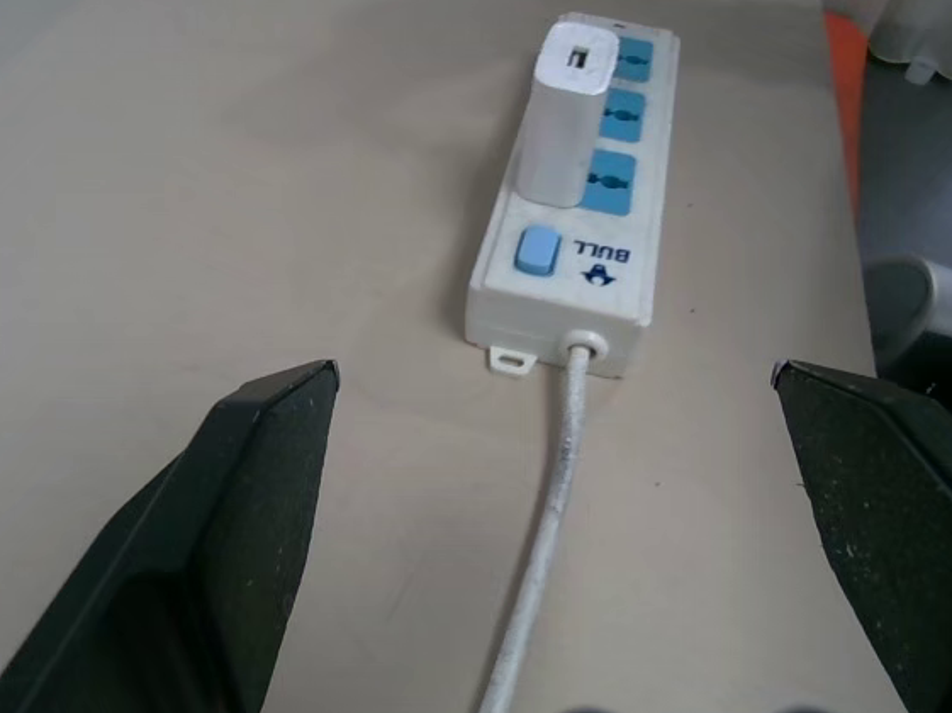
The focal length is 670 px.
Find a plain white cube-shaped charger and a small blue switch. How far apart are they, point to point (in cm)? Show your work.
Plain white cube-shaped charger: at (564, 111), depth: about 19.6 cm
Small blue switch: at (538, 250), depth: about 20.8 cm
Gap in the image plane: about 4.0 cm
Depth gap = 20.8 - 19.6 = 1.2 cm
Distance = sqrt(gap in the image plane^2 + depth gap^2) = sqrt(4.0^2 + 1.2^2) = 4.2 cm
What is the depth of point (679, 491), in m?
0.20
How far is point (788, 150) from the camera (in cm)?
30.4
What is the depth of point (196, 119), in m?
0.28
